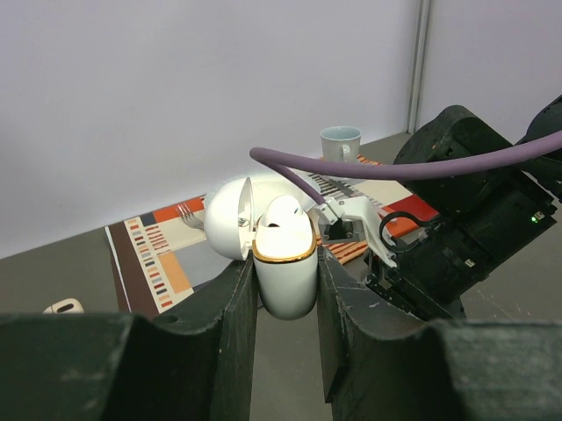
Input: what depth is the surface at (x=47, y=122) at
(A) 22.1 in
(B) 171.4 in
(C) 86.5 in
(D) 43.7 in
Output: A
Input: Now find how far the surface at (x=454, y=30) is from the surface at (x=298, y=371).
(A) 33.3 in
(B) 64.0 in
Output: A
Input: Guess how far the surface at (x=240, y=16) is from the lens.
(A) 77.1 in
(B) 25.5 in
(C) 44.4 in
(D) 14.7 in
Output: B
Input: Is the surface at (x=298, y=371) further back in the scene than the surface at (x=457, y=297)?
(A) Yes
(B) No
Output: A
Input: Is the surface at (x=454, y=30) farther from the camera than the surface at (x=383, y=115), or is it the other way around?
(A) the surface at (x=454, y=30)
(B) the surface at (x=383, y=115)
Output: B
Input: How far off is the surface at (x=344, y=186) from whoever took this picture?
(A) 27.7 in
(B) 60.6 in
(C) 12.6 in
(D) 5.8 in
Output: A
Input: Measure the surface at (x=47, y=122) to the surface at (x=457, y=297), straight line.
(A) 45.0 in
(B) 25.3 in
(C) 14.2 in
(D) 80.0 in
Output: B
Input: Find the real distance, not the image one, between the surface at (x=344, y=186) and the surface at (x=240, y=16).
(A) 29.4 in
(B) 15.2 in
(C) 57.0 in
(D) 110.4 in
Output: B
